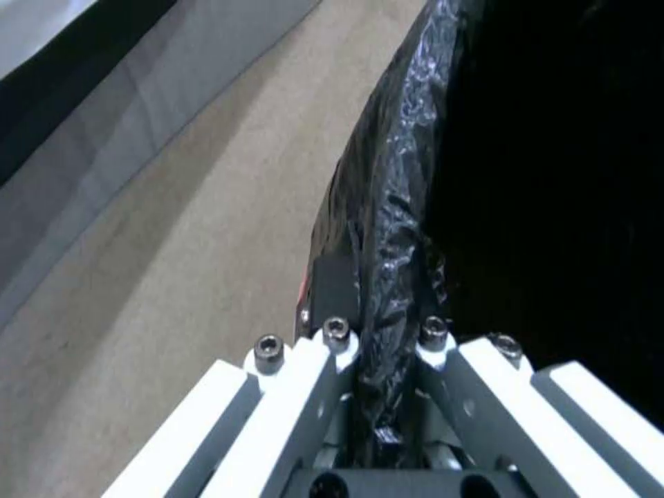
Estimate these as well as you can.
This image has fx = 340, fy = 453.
How far does the spot at pixel (37, 88) lie from the point of view of this shot?
[a] 106.3 cm [b] 189.0 cm [c] 59.8 cm [d] 33.6 cm
Answer: [d]
How far does the spot at pixel (104, 276) lie from the point of view of this shot?
[a] 159.4 cm [b] 90.5 cm [c] 51.4 cm
Answer: [c]
How far does the spot at pixel (68, 455) lie from the point of view of this shot?
[a] 14.8 cm [b] 69.1 cm [c] 41.4 cm [d] 24.7 cm
Answer: [c]
How far does the spot at pixel (86, 449) lie from the point of view of this shot?
[a] 41.7 cm [b] 78.4 cm
Answer: [a]
How far does the spot at pixel (174, 182) lie from the point of view of this shot?
[a] 59.3 cm [b] 108.9 cm [c] 200.0 cm
Answer: [a]
